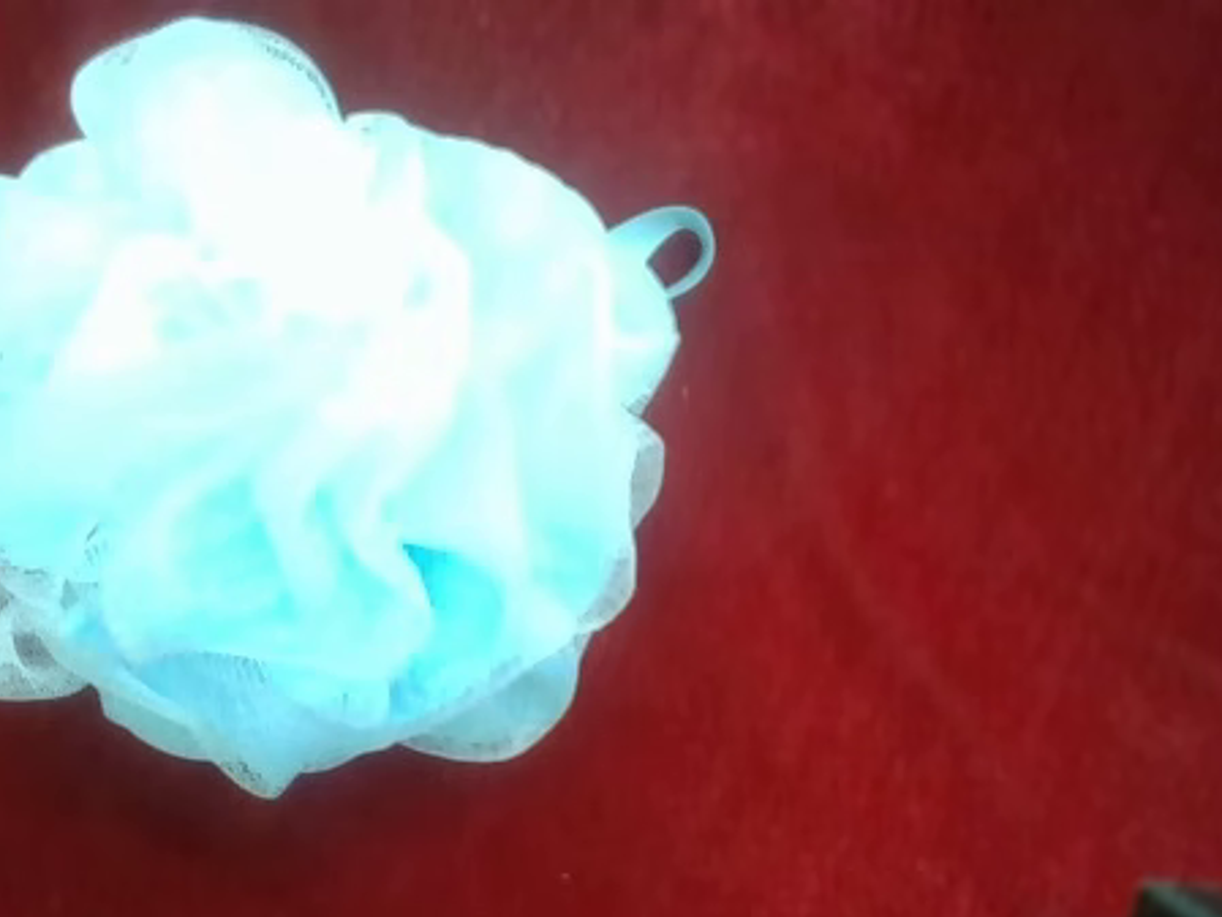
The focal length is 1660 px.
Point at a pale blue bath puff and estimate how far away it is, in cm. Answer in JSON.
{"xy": [287, 409], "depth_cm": 26.8}
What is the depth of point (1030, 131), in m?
0.39
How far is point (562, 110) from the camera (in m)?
0.41
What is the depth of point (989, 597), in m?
0.35
